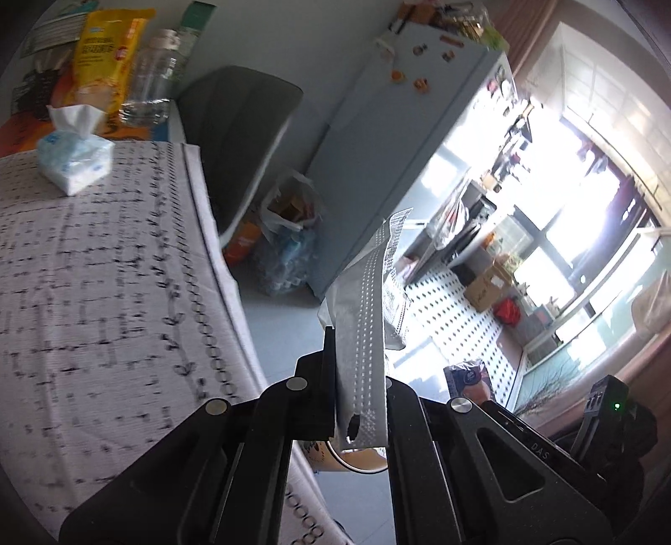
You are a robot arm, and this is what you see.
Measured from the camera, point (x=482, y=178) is 168.6 cm away.
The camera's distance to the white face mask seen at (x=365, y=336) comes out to 9.1 cm.
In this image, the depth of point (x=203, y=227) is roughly 29.1 cm.
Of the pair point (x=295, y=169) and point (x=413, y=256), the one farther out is point (x=413, y=256).
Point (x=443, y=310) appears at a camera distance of 192.1 cm.
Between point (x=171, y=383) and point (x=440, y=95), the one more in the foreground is point (x=171, y=383).
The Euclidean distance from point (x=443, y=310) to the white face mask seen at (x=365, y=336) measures 204.4 cm.
